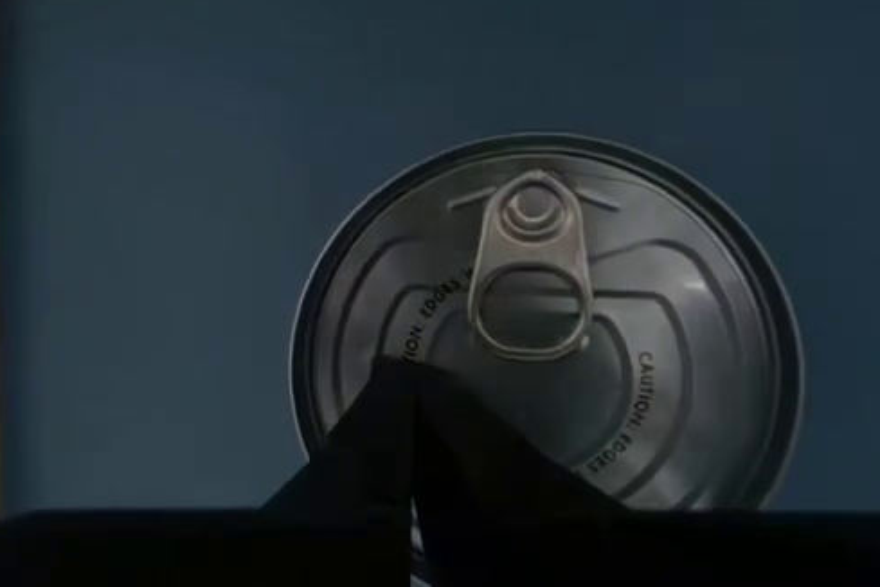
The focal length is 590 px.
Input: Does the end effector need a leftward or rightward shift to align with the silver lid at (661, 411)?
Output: right
